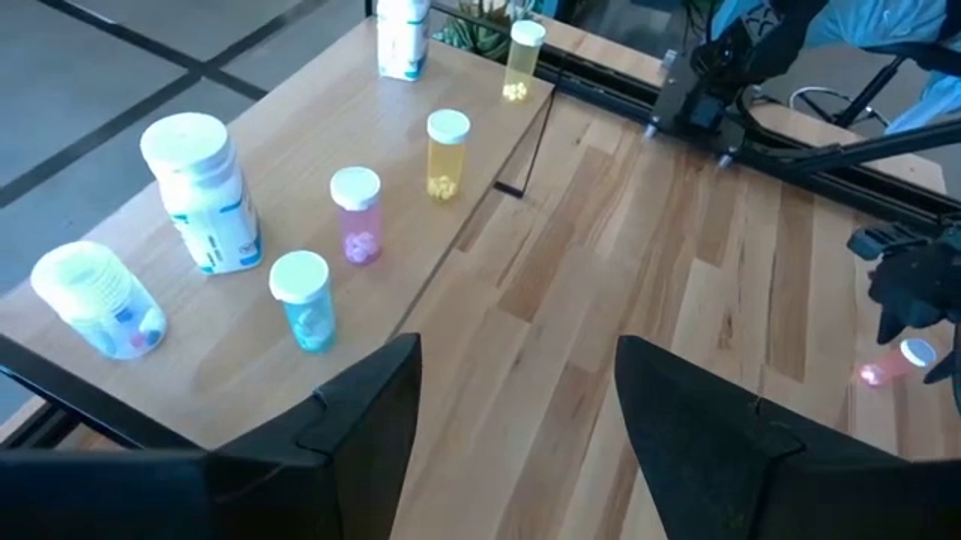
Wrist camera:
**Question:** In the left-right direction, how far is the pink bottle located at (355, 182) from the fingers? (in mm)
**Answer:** Left by 82 millimeters.

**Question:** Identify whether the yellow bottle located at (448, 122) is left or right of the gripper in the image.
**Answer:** Left.

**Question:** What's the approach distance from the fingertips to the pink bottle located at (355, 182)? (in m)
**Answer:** Roughly 0.172 meters.

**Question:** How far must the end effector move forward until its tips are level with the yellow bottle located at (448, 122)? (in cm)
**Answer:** Roughly 22.5 centimeters.

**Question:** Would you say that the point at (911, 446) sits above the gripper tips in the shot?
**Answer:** No.

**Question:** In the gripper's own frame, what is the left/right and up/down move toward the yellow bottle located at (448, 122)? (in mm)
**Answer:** Left by 34 millimeters and up by 41 millimeters.

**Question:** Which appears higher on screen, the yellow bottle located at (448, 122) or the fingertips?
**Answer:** The yellow bottle located at (448, 122).

